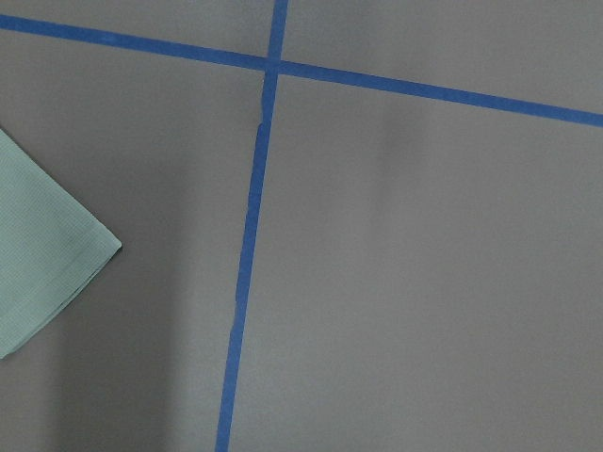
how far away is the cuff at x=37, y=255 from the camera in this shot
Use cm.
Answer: 32.2 centimeters
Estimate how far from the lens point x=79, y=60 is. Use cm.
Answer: 31.6 centimeters
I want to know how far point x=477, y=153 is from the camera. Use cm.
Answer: 35.0 centimeters
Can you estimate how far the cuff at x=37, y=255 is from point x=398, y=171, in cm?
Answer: 28.1 centimeters
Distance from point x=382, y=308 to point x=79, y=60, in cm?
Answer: 29.5 centimeters
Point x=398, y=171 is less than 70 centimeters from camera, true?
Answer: yep
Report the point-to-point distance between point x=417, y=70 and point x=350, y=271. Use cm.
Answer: 16.7 centimeters
